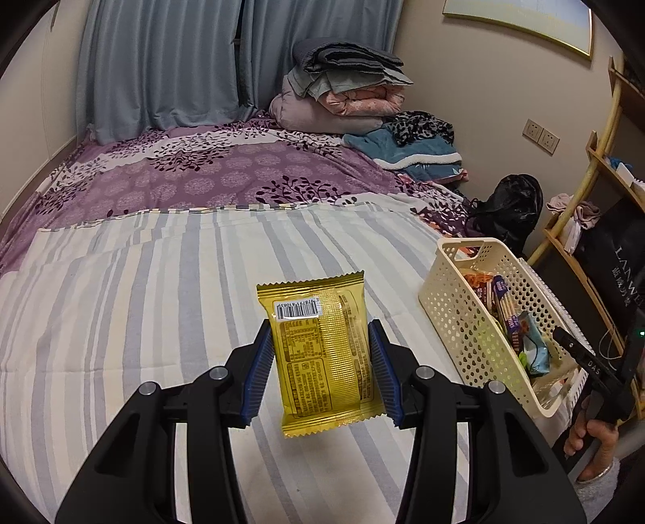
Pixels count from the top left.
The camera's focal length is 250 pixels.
Question: Which has the larger depth value, point 343,401 or point 313,80?
Answer: Point 313,80

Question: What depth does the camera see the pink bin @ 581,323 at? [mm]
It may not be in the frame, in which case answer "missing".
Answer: missing

Question: Where in the image can you see a black bag? It may not be in the frame, in which case answer "missing".
Answer: 508,206

Question: At which pixel can you see the cream perforated basket, and how far away, in mm? It may not be in the frame, in which case answer "missing".
Answer: 452,319, 303 mm

Question: Give a pixel on a striped bed sheet, and its distance along the optical axis in mm. It may not be in the frame, in which case answer "missing".
Answer: 141,306, 286 mm

Question: Point 365,470 or point 251,72, farther from camera?
Answer: Point 251,72

Question: How far would I have to move to get from point 428,213 to the yellow snack packet @ 319,355 in a straight line? [mm]
It may not be in the frame, in which case answer "missing".
Answer: 803 mm

